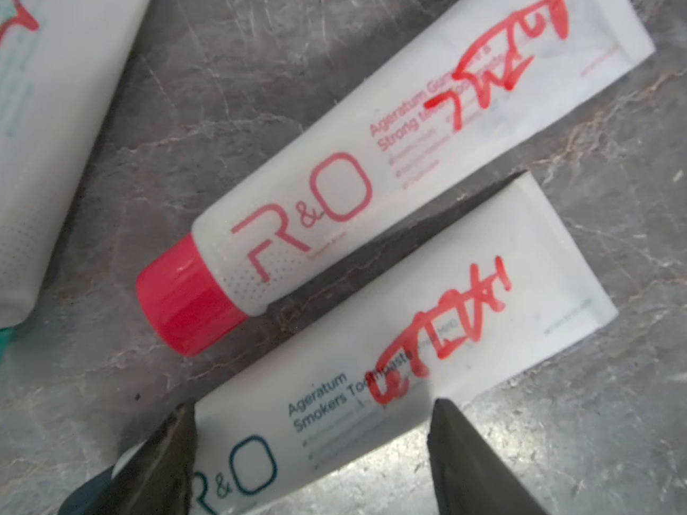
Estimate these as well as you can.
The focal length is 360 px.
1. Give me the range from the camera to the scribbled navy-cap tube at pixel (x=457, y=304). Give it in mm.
About 110 millimeters.
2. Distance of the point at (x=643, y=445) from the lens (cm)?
About 14.2 centimeters.
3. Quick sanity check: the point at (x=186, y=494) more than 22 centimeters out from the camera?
No.
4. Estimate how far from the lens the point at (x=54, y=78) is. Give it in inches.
About 3.3 inches.
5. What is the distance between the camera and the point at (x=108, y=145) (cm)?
About 10.3 centimeters.
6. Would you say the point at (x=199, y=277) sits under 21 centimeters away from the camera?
Yes.
